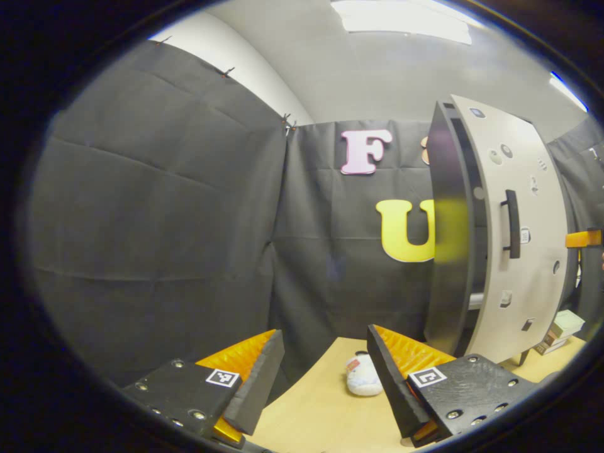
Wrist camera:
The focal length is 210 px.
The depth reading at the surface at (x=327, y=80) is 70 in.
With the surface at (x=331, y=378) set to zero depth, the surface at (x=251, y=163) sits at 18 in.
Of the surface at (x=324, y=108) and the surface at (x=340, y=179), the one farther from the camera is the surface at (x=324, y=108).
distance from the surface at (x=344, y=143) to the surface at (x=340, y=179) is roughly 11 in
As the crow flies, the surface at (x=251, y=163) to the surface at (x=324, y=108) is 85 in.
